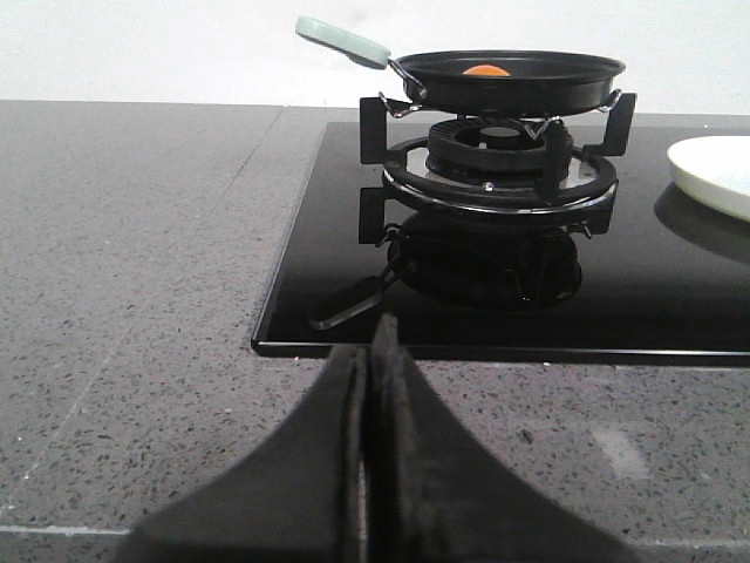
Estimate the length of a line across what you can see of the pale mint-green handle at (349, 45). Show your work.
Real span ≈ 6.3 cm
Endpoints: (297, 23), (388, 62)
Span in the image = √((388 − 297)² + (62 − 23)²) = 99 px
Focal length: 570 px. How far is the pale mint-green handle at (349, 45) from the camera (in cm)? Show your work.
Depth = focal length × real span / span in the image = 570 × 6.3 / 99 = 36.3 cm
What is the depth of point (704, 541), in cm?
17.0
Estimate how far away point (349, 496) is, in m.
0.066
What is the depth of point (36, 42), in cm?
67.0
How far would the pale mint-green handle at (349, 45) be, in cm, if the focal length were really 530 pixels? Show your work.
Depth = focal length × real span / span in the image = 530 × 6.3 / 99 = 33.7 cm
